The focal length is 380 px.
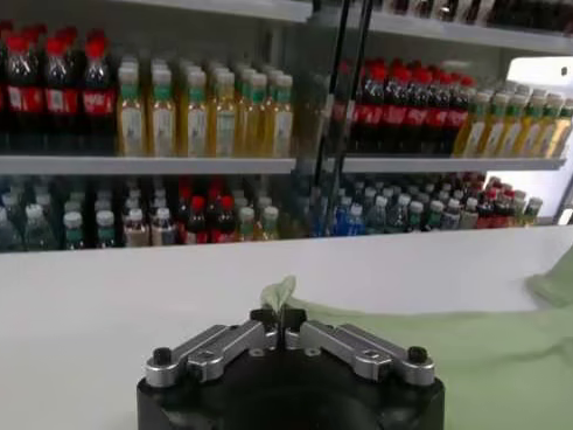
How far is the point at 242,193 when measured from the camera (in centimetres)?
112.2

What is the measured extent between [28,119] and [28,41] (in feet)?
0.514

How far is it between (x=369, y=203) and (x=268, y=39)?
23.43 inches

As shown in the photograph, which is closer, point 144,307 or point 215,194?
point 144,307

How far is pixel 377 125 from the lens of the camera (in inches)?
42.71

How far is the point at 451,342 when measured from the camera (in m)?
0.343

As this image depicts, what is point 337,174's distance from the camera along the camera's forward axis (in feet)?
3.117

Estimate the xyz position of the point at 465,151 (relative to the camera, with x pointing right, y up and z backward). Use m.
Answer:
(0.542, 0.194, -1.212)

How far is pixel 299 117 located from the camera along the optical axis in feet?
3.182

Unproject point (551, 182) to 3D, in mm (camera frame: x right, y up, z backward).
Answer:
(1453, 176, -2214)

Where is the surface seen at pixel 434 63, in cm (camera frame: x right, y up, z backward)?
(53.6, 55.0, -143.9)

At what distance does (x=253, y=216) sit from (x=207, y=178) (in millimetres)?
182

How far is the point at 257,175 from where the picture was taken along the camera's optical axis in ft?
3.897

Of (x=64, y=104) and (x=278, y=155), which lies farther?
(x=278, y=155)

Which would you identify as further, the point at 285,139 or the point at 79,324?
the point at 285,139

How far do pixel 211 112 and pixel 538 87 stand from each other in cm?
142.3

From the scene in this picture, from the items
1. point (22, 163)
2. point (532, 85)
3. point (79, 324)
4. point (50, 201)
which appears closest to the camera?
point (79, 324)

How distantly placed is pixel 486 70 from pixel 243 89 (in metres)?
1.098

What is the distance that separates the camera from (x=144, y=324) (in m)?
0.311

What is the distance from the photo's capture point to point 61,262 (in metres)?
0.365

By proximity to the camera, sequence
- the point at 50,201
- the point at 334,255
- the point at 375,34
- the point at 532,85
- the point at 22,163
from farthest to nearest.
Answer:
the point at 532,85 > the point at 375,34 > the point at 50,201 > the point at 22,163 > the point at 334,255

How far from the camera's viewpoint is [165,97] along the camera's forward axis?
33.41 inches

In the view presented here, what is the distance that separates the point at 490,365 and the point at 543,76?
5.597ft
